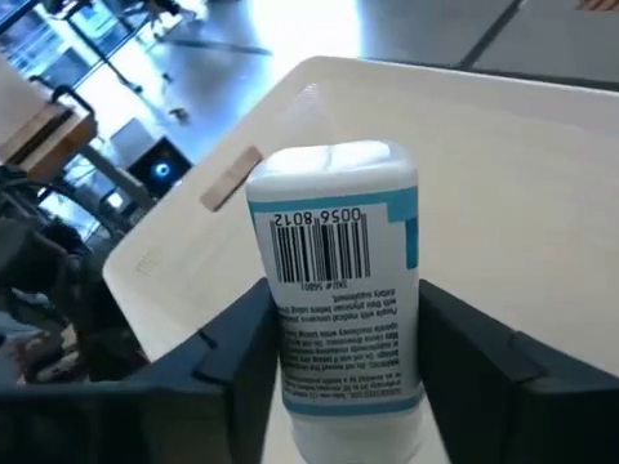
Is the distance from the camera to point x=161, y=251 smaller than the distance from the camera to the barcode label @ x=325, y=245? (Y/N)
Answer: N
Is the distance from the camera to point x=387, y=261 smaller than the distance from the camera to point x=98, y=299? (Y/N)
Answer: Y
Is the distance from the camera to point x=3, y=250 smaller than the distance from the camera to point x=463, y=383? (Y/N)
Answer: N
Is the distance from the camera to point x=516, y=137 smaller than the distance from the camera to point x=402, y=188? (Y/N)
Answer: N
need distance the barcode label @ x=325, y=245 to point x=516, y=137
Answer: 12.0 inches
